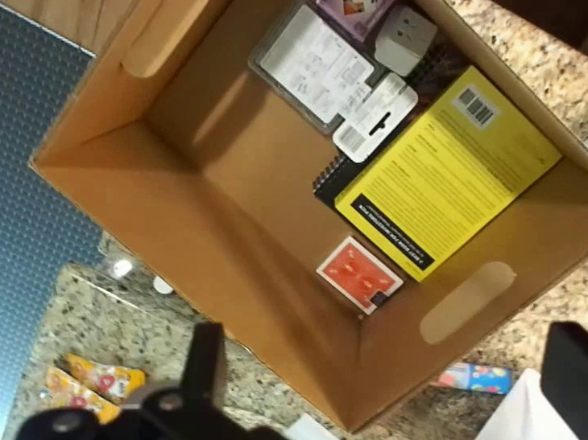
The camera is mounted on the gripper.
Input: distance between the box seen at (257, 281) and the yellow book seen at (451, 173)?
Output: 24.6cm
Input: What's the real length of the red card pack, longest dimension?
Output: 9.2cm
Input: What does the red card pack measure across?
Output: 6.5cm
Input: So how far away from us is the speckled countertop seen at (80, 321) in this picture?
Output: 74.2cm
